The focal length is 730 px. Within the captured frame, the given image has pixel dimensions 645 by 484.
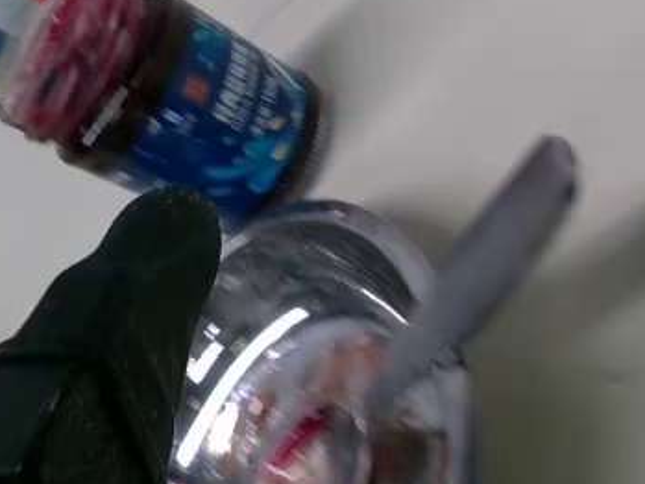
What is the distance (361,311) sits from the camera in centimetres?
17.3

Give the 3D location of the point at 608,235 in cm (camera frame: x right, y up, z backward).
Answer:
(5.3, 0.1, -13.1)

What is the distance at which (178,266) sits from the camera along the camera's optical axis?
88 millimetres

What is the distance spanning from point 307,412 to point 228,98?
0.088 meters

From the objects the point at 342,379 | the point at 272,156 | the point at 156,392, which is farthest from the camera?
the point at 272,156

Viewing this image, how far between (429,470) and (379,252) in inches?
1.71

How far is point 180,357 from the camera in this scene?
0.291 ft

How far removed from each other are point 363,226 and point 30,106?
4.15 inches

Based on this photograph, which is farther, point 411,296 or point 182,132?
point 182,132

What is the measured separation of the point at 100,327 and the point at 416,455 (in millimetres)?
94

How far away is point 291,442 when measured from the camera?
185 millimetres

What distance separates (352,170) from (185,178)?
0.048 metres

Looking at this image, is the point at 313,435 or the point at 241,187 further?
the point at 241,187

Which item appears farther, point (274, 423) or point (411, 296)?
point (274, 423)

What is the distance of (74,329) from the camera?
2.72 inches

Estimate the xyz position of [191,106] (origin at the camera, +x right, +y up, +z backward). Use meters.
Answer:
(-0.036, 0.037, -0.202)

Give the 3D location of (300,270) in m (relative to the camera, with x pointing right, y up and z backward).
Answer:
(-0.005, -0.007, -0.185)

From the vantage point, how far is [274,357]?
0.665 feet

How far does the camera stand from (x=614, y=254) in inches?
5.08

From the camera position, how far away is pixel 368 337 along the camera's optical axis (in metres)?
0.174

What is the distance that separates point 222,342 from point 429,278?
0.092m

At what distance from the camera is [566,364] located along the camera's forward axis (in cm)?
12.8

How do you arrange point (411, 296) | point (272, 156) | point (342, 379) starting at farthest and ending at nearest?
point (272, 156), point (342, 379), point (411, 296)
